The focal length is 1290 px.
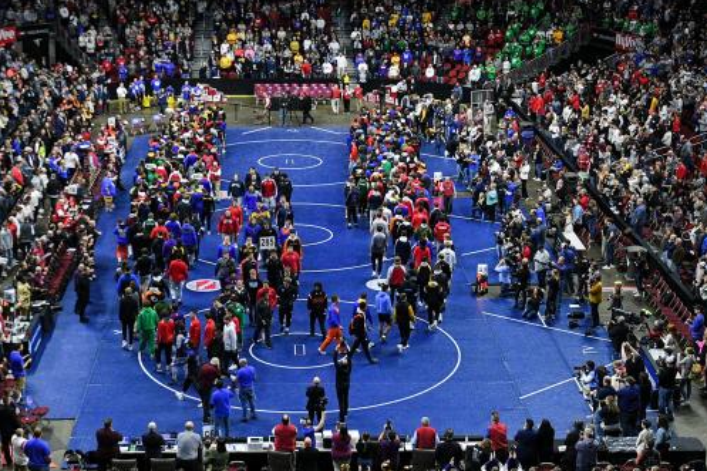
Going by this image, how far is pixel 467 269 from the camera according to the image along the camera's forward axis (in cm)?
3234

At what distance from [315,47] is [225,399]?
28.7m

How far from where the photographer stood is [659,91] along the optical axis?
38.4 meters

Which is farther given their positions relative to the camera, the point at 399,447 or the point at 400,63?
the point at 400,63

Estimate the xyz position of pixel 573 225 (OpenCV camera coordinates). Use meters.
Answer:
(5.53, -0.26, 32.77)

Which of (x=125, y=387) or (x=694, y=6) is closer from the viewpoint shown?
(x=125, y=387)

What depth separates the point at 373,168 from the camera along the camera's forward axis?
3523cm

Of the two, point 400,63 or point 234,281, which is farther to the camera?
point 400,63

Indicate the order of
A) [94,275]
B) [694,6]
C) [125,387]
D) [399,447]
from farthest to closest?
[694,6]
[94,275]
[125,387]
[399,447]

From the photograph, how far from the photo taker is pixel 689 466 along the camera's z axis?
22170 mm

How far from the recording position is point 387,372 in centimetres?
2680

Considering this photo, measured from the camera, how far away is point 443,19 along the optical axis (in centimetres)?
5234

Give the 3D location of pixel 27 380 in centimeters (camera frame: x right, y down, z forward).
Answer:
(-659, 294, 2610)

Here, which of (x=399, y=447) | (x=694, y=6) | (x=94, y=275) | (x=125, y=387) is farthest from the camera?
(x=694, y=6)

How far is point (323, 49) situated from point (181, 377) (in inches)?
1022

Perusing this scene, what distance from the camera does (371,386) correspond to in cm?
2614

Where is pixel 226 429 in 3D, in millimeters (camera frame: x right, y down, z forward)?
(-2287, 3479, 23463)

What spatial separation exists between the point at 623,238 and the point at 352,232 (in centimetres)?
715

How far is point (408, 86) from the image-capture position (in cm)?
4736

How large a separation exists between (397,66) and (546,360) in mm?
22855

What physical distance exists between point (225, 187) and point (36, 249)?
27.2 ft

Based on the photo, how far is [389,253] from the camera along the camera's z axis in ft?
107

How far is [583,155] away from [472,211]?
11.7ft
